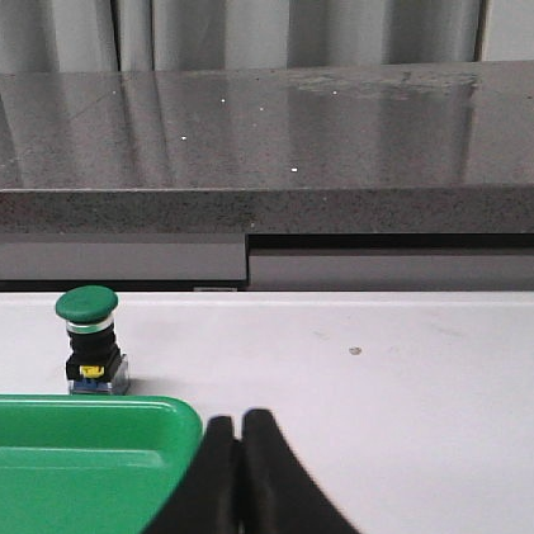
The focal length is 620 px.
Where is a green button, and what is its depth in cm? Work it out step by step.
Location: (90, 303)
Edges: (56, 304), (116, 304)
Span in pixels = 116 - 56 = 60 px
True span ~ 3.6 cm
Distance = focal length * true span / span in pixels = 620 * 3.6 / 60 = 37.2 cm
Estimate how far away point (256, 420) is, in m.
0.110
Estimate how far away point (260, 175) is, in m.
0.524
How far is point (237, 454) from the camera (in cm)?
9.5
